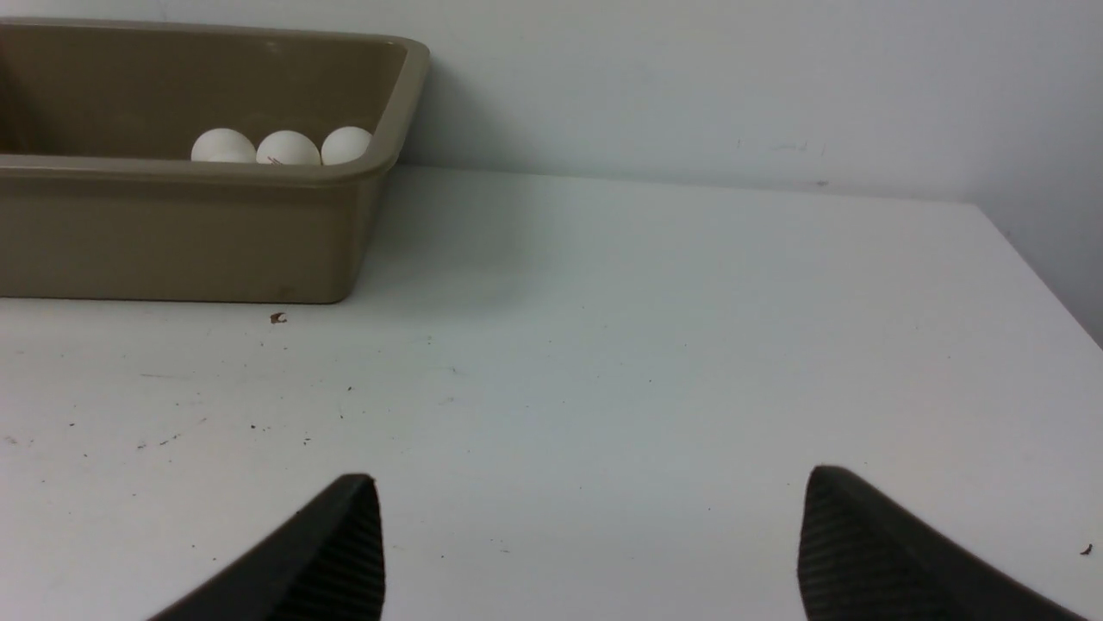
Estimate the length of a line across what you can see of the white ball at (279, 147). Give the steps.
Actual size ≈ 3.6 cm
Opposite edges: (258, 147), (315, 147)
Size in the image = 315 − 258 = 57 px
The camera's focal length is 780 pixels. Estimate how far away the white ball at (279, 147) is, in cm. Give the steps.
Depth = focal length × actual size ÷ size in the image = 780 × 3.6 ÷ 57 = 49.3 cm
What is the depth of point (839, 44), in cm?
53.9
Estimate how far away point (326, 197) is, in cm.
37.2
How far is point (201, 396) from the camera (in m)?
0.369
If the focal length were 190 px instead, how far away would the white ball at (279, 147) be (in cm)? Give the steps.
Depth = focal length × actual size ÷ size in the image = 190 × 3.6 ÷ 57 = 12.0 cm
